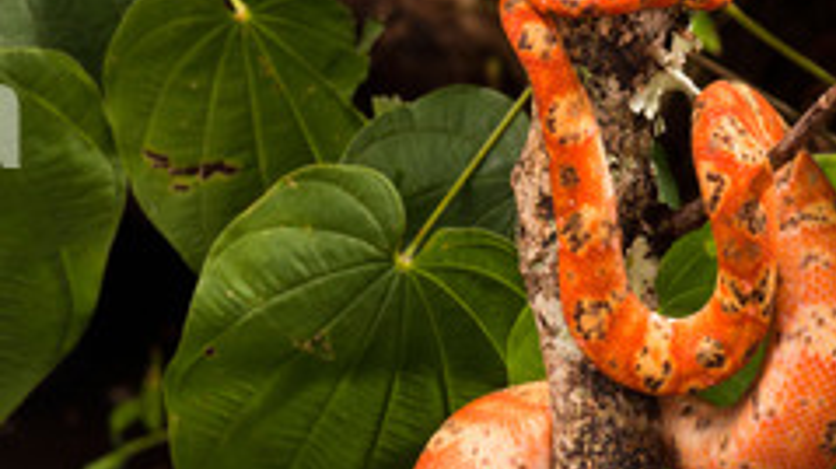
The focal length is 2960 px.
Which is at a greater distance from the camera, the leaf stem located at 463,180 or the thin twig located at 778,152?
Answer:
The leaf stem.
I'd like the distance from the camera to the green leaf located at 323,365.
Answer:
103.9cm.
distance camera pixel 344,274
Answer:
102.9cm.
